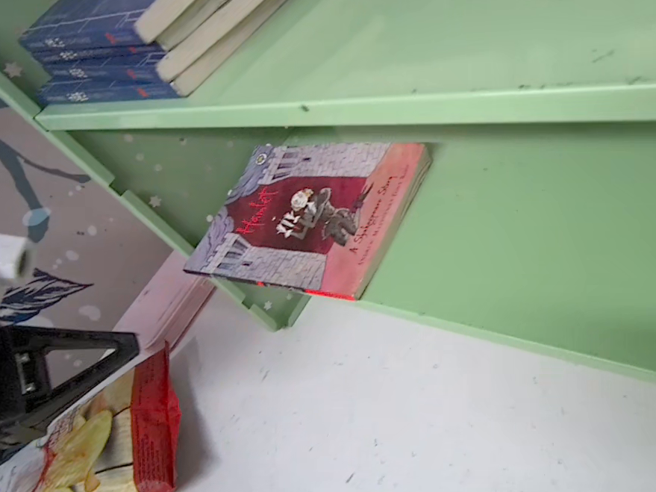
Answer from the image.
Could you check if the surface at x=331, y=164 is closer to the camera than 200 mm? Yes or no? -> No
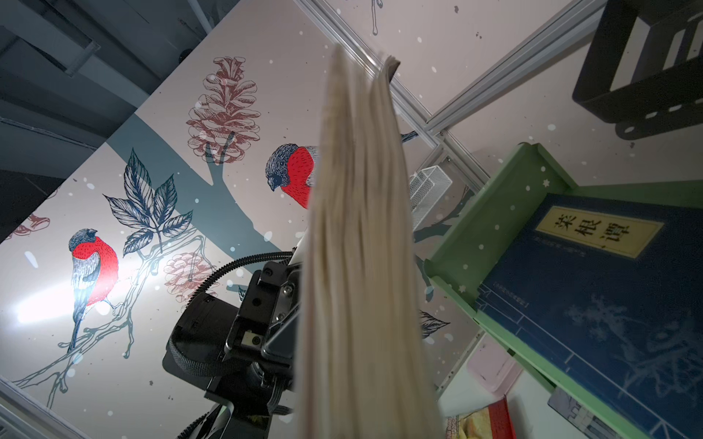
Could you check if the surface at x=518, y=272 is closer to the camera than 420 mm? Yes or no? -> Yes
